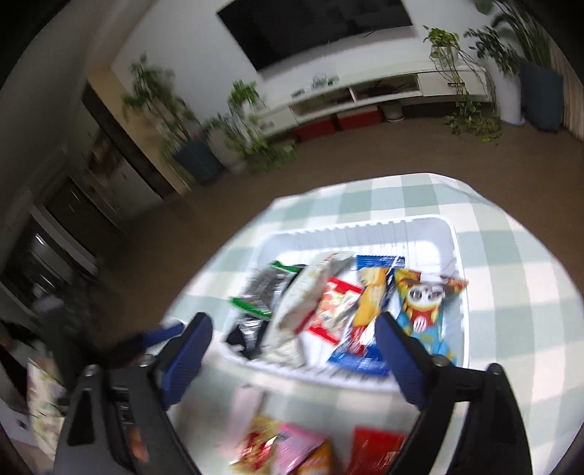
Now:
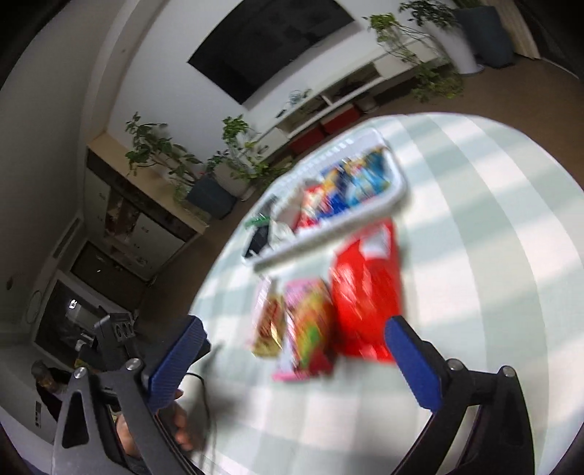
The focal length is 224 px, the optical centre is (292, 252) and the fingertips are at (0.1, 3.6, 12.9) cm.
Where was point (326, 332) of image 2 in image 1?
out of view
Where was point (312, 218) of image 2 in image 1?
[329, 329]
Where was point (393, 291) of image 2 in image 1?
out of view
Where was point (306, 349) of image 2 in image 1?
out of view
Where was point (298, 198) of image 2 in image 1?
[317, 291]
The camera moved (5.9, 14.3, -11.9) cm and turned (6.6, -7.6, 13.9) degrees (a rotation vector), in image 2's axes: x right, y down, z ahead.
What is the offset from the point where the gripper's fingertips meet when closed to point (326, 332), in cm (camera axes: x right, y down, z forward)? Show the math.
In image 1: out of view, so can't triangulate
Depth ≈ 17.2 cm
Right of the camera ≈ 2.7 cm
Down from the camera ≈ 6.4 cm
Offset = (right, down, depth) - fingertips = (2.7, 6.4, 17.2) - (0.1, 3.6, 12.9) = (2.6, 2.8, 4.3) cm
Between the fingers? no
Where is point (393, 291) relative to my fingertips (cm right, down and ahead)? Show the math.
In image 1: out of view, so can't triangulate
Depth ≈ 16.8 cm
Right of the camera ≈ 8.2 cm
Down from the camera ≈ 3.1 cm
Offset = (right, down, depth) - fingertips = (8.2, 3.1, 16.8) - (0.1, 3.6, 12.9) = (8.1, -0.5, 3.9) cm
Between the fingers? no
